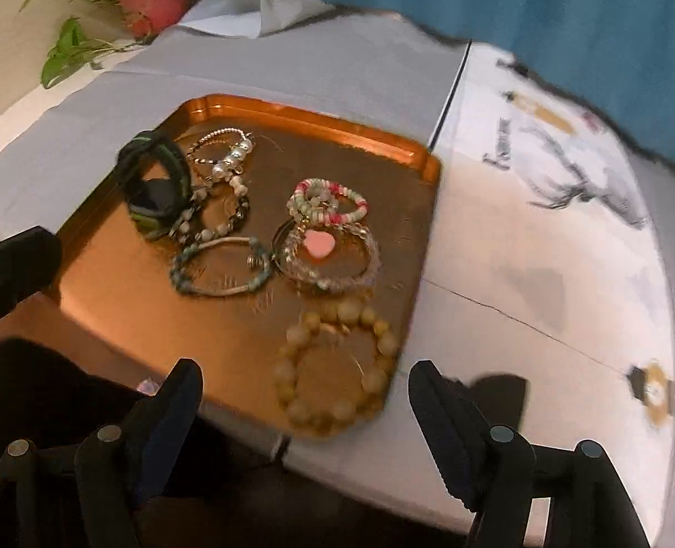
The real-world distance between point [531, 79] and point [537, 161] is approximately 32 cm.
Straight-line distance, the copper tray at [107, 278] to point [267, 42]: 44 cm.
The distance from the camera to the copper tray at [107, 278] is 20 cm.
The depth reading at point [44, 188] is 24 cm.
